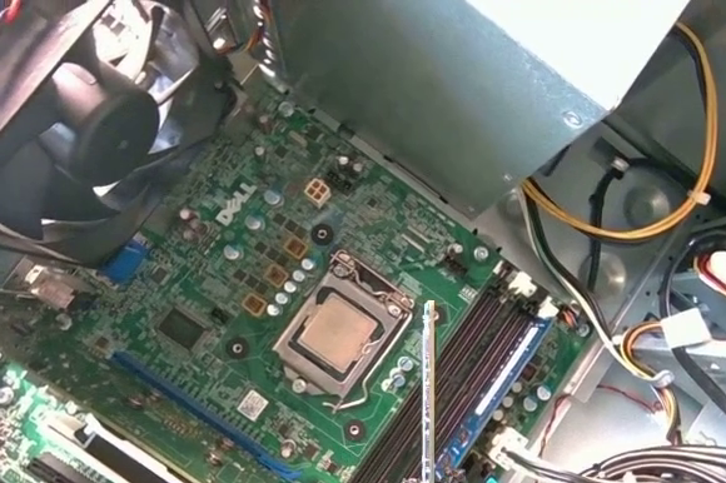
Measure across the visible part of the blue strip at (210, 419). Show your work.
Physical size ~ 11.2 cm
Opposite edges: (114, 353), (296, 478)
Apparent size = sqrt((296 - 114)**2 + (478 - 353)**2) = 221 px
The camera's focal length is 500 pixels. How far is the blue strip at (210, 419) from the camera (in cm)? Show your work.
Depth = focal length * physical size / apparent size = 500 * 11.2 / 221 = 25.3 cm
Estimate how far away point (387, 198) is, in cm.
27.4
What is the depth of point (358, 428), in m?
0.266
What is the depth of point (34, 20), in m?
0.118
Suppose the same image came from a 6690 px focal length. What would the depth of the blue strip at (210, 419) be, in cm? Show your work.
Depth = focal length * physical size / apparent size = 6690 * 11.2 / 221 = 339.0 cm
